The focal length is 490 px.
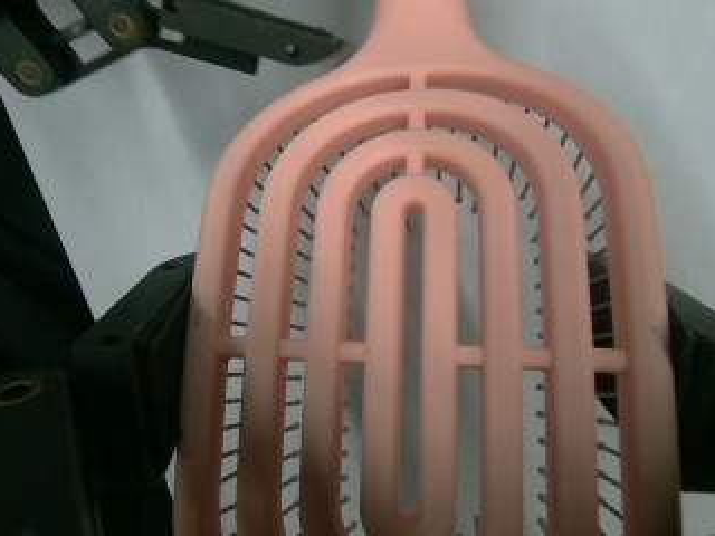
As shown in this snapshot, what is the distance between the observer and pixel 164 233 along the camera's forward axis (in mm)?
151

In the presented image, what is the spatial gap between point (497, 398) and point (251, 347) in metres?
0.04

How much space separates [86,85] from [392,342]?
0.478ft

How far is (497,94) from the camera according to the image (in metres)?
0.08

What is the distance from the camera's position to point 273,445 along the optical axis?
0.231ft

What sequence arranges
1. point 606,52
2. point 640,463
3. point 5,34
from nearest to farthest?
point 640,463
point 5,34
point 606,52

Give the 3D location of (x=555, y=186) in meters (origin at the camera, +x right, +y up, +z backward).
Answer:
(0.029, 0.012, -0.071)

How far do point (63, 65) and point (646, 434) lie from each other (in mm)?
132

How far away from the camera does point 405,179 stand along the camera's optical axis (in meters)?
0.07

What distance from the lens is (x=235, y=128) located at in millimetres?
151

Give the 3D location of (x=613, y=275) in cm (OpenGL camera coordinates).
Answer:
(3.7, -0.1, -7.0)

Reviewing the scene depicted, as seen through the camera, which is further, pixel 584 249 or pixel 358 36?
pixel 358 36

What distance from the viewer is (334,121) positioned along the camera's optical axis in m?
0.08

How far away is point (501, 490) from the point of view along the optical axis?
6.4 cm

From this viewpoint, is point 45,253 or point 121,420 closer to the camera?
point 121,420

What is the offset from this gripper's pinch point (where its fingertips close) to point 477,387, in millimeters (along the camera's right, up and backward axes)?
(25, -26, -19)

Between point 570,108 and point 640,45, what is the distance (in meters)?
0.09

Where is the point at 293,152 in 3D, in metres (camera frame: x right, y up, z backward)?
(-0.010, 0.018, -0.078)

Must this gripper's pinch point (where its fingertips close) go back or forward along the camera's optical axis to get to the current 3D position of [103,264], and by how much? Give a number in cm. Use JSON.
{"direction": "forward", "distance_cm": 4.0}

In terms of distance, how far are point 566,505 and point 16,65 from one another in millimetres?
135

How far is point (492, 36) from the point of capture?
144 millimetres

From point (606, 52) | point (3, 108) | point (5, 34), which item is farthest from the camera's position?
point (3, 108)

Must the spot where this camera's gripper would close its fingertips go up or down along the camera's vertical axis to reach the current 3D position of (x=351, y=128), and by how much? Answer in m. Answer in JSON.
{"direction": "up", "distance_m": 0.029}

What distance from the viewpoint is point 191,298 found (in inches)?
3.03

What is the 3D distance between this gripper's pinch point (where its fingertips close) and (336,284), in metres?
0.04

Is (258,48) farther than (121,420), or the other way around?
(258,48)

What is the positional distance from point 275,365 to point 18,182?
0.19 metres
